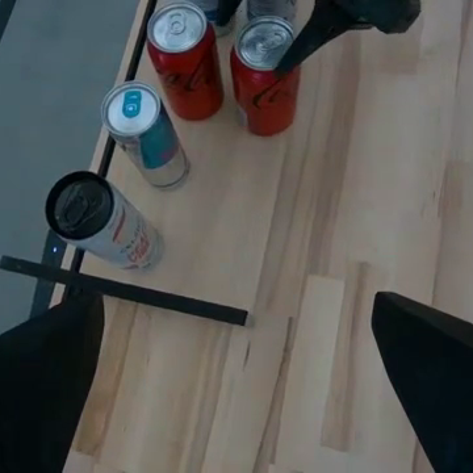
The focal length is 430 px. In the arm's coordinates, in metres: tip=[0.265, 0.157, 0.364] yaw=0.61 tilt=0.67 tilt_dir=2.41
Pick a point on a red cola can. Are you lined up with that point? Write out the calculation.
Red cola can: pixel (180, 33)
Spot straight below the gripper: (283, 357)
Gap right in the picture ≈ -0.074 m
Gap up in the picture ≈ 0.276 m
Picture right, in the arm's axes = (cos(yaw), sin(yaw)) = (cos(0.61), sin(0.61)) = (0.820, 0.573)
Picture up, in the arm's axes = (-sin(yaw), cos(yaw)) = (-0.573, 0.820)
Move = gap right × picture right + gap up × picture up = -0.074 × (0.820, 0.573) + 0.276 × (-0.573, 0.820) = (-0.219, 0.184) m
Target = tip + move = (0.265, 0.157) + (-0.219, 0.184) = (0.046, 0.341) m
Distance to move = √((-0.219)² + 0.184²) = 0.286 m
Lined up (within 0.02 m)? 0.286 ≥ 0.02, so no
